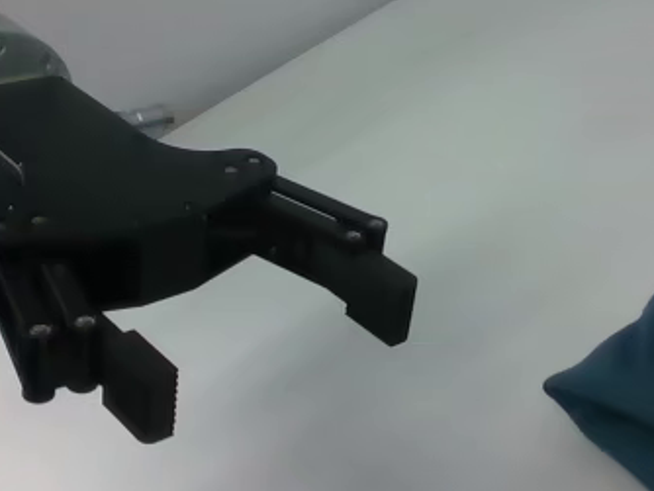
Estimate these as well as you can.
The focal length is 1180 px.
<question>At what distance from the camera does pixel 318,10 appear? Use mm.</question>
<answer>858 mm</answer>
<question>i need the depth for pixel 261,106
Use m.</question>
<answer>0.795 m</answer>
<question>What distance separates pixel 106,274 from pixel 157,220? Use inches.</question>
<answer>0.8 in</answer>
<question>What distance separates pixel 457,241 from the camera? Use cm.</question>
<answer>53.4 cm</answer>
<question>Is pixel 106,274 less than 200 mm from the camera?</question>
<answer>no</answer>
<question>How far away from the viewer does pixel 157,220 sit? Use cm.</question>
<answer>31.9 cm</answer>
